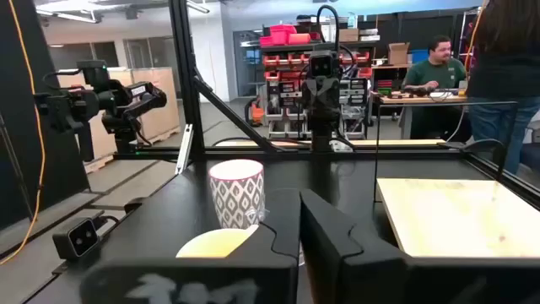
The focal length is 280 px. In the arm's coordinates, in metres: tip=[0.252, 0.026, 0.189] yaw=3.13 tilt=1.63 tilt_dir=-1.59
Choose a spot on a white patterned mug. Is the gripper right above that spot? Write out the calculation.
White patterned mug: at (237, 176)
Going straight down, the gripper lands: below the image
Offset right in the image ≈ -0.054 m
Offset up in the image ≈ 0.196 m
Image right, in the arm's axes = (cos(yaw), sin(yaw)) = (cos(3.13), sin(3.13)) = (-1.000, 0.012)
Image up, in the arm's axes = (-sin(yaw), cos(yaw)) = (-0.012, -1.000)
Move = offset right × image right + offset up × image up = -0.054 × (-1.000, 0.012) + 0.196 × (-0.012, -1.000) = (0.052, -0.197) m
New position = tip + move = (0.252, 0.026) + (0.052, -0.197) = (0.304, -0.171) m
Length of the move = √(0.052² + (-0.197)²) = 0.204 m
Lined up (within 0.02 m)? 0.204 ≥ 0.02, so no
